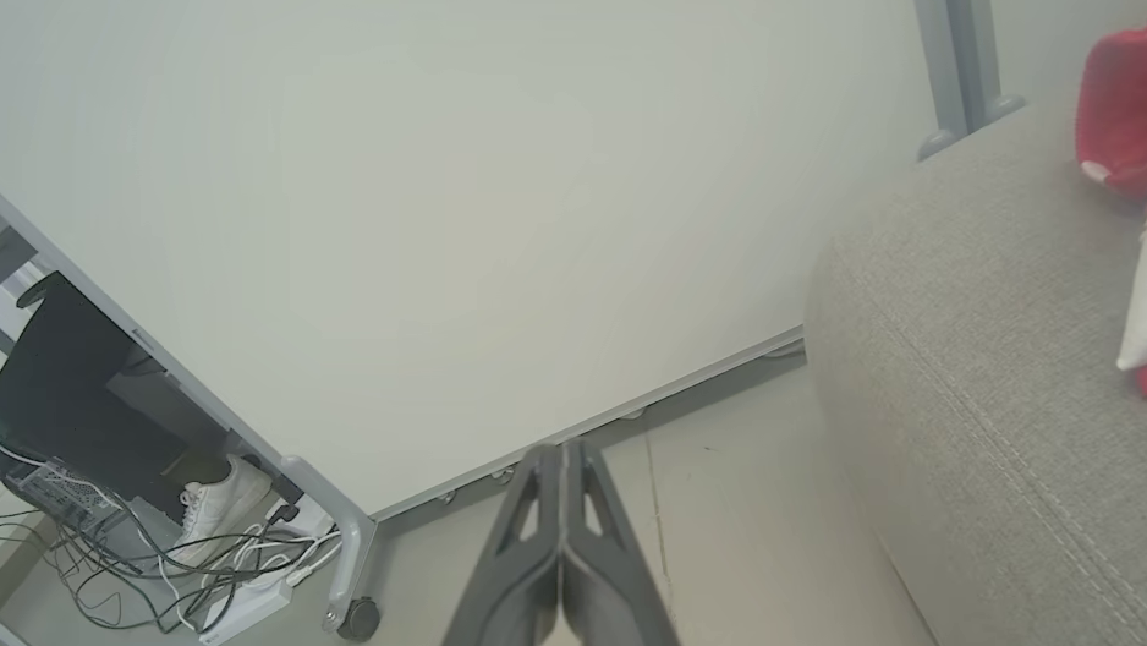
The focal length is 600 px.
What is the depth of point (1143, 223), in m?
0.26
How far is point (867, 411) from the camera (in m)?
0.37
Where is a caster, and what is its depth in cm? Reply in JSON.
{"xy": [362, 623], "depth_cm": 90.4}
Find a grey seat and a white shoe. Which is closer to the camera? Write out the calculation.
Grey seat: at (1107, 521), depth: about 20.7 cm
White shoe: at (220, 503), depth: about 144.4 cm
Depths: 20.7 < 144.4
Closer: grey seat
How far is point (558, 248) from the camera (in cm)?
73.0
